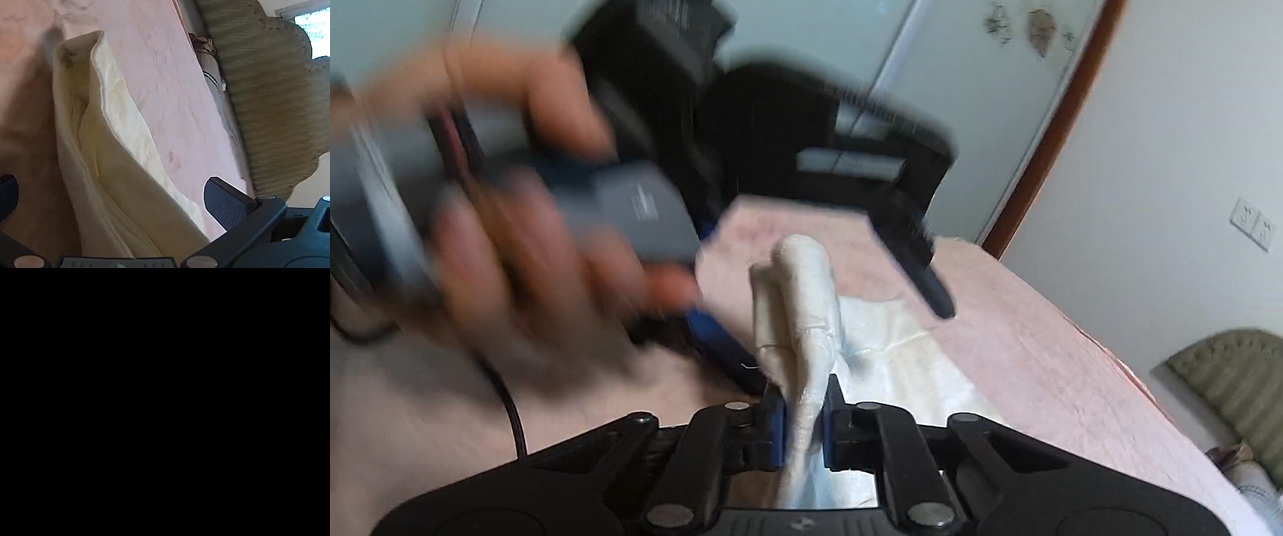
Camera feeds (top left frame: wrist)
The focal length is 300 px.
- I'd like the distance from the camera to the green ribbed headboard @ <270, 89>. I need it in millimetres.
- Somewhere near 1762 mm.
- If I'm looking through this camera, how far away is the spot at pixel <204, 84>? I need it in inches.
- It's roughly 33.8 in from the lens.
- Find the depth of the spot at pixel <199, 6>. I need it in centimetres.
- The depth is 146.2 cm.
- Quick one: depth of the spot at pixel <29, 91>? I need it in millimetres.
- It's about 179 mm away.
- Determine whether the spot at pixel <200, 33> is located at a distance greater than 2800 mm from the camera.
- no
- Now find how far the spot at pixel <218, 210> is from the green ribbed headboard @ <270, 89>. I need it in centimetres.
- roughly 177.3 cm
